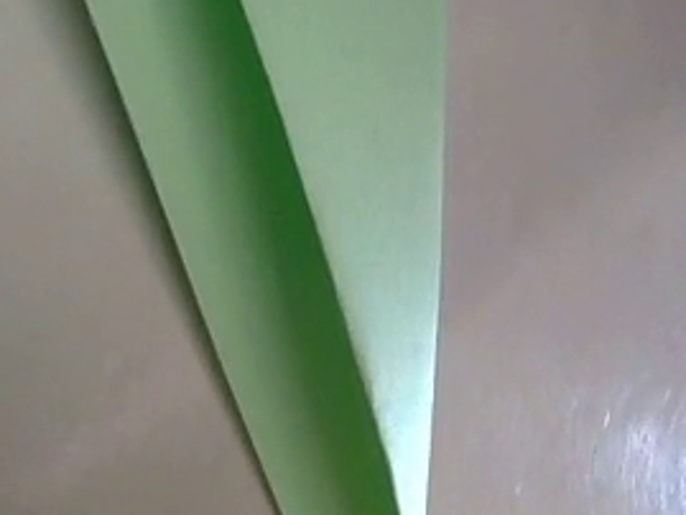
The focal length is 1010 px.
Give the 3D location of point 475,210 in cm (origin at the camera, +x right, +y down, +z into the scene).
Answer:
(1.2, -0.4, 9.4)

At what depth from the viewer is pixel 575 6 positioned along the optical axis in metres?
0.10

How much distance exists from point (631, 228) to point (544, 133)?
1.9 centimetres

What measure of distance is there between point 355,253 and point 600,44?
0.130 feet

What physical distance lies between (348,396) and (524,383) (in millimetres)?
25

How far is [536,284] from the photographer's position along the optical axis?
10.1 centimetres

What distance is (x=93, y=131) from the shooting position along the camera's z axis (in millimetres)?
68

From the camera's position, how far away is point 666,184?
115mm

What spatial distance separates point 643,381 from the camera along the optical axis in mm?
116

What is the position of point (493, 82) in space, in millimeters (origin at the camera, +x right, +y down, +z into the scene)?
(14, -16, 94)

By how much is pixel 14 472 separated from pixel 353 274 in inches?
1.21

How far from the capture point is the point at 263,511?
8.0 cm

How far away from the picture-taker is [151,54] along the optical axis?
0.228 ft

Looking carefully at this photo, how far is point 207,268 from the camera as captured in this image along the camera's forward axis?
0.242 feet

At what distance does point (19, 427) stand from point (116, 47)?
0.03 metres

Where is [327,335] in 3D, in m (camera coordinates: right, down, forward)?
(-0.001, 0.006, 0.082)

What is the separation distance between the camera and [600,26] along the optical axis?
104 mm
